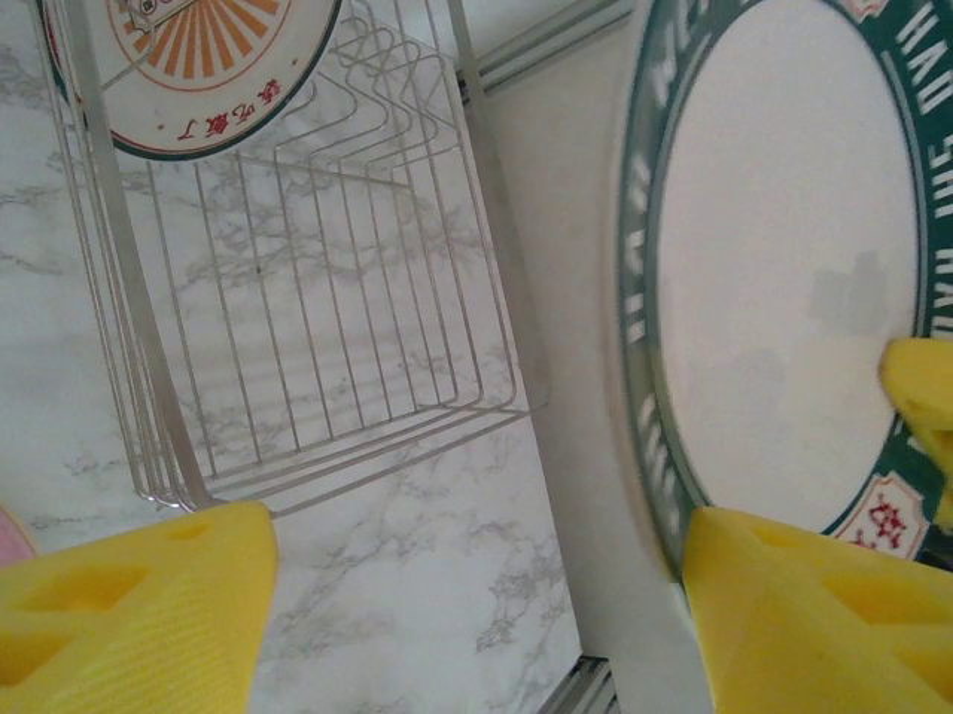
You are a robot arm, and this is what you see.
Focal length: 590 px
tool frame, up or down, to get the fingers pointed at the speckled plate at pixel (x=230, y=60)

To aim directly at the speckled plate at pixel (x=230, y=60), the end effector must shift, in its own frame, up.

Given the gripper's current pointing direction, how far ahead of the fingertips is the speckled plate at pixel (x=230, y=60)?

For the fingertips to be even with the speckled plate at pixel (x=230, y=60), the arm must advance 252 millimetres.

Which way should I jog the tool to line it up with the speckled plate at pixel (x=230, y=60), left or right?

To grasp the speckled plate at pixel (x=230, y=60), the jaws have to slide left.

